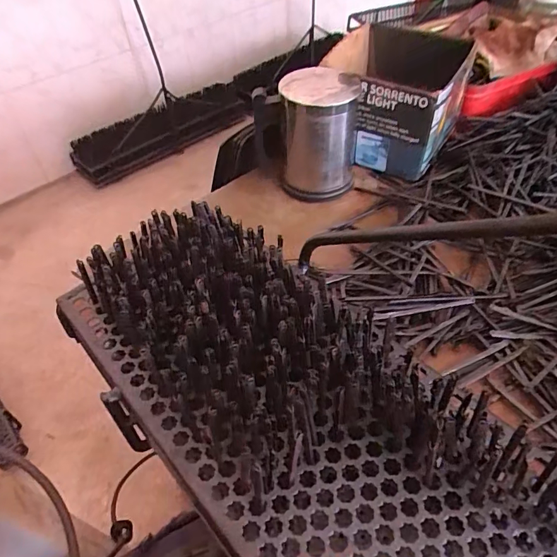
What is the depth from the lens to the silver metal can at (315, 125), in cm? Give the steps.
Edges: (319, 66), (319, 201)
Physical size across the line of sight ≈ 14.7 cm
Size in the image = 201 − 66 = 135 px
Focal length ≈ 450 px
Depth = focal length × physical size / size in the image = 450 × 14.7 / 135 = 49.0 cm
